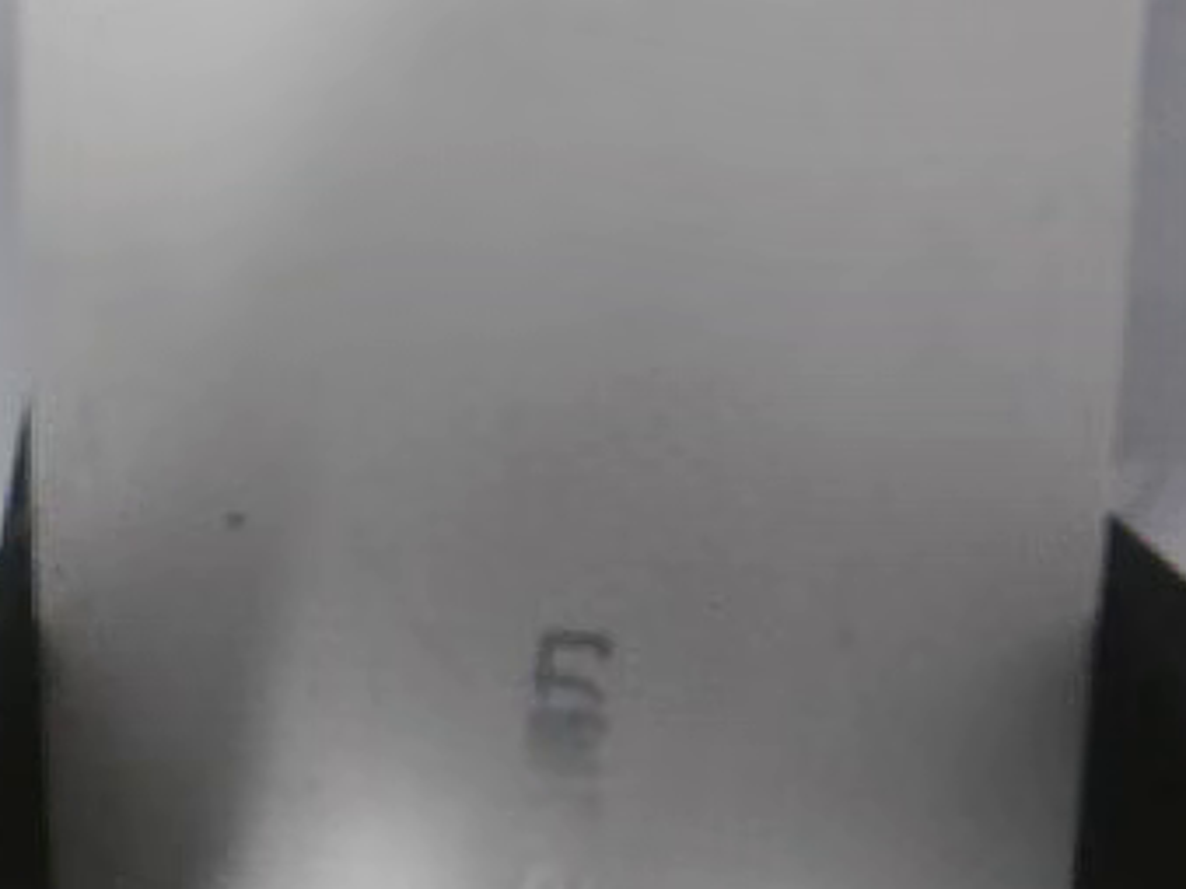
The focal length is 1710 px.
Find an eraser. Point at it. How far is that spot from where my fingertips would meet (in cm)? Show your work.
Where the fingertips would meet: at (554, 608), depth: about 12.1 cm
Eraser: at (565, 348), depth: about 9.8 cm
Forward = object depth - fingertip depth = 9.8 - 12.1 = -2.3 cm
Right of the fingertips: about 0.1 cm
Down from the fingertips: about -2.0 cm
Total distance = sqrt(forward^2 + right^2 + down^2) = sqrt((-2.3)^2 + 0.1^2 + (-2.0)^2) = 3.0 cm
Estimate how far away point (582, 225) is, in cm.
9.7
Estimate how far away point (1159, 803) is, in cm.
9.1
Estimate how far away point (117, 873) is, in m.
0.102
